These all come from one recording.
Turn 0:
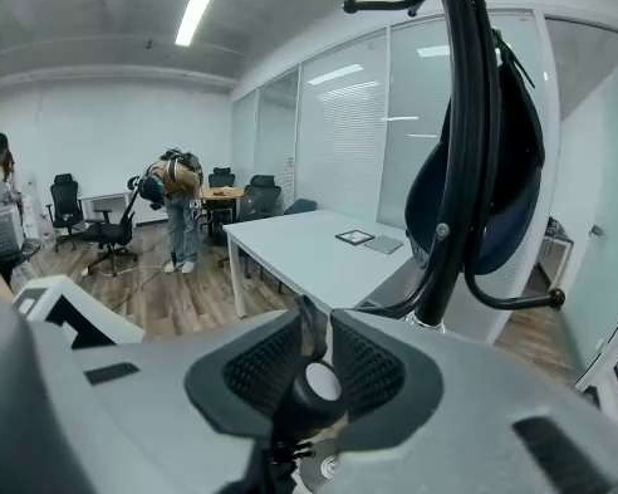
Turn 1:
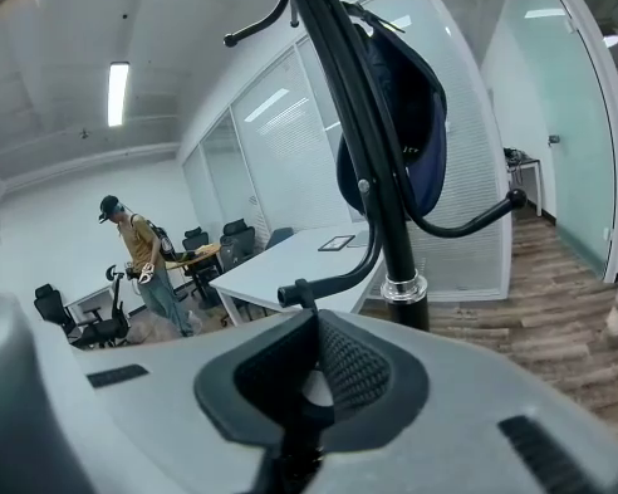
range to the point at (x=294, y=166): 1.64 m
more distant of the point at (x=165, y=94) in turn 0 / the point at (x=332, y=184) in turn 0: the point at (x=165, y=94) in turn 0
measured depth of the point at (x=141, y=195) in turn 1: 2.85 m
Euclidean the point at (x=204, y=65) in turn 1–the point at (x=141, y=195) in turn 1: 2.57 m
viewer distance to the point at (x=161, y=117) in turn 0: 2.50 m
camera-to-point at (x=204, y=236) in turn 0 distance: 2.80 m
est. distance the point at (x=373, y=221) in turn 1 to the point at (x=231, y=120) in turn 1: 2.51 m
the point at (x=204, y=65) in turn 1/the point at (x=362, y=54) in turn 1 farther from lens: the point at (x=204, y=65) in turn 1
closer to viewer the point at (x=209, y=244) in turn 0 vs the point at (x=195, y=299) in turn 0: the point at (x=195, y=299) in turn 0
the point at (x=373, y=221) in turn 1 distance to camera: 0.17 m
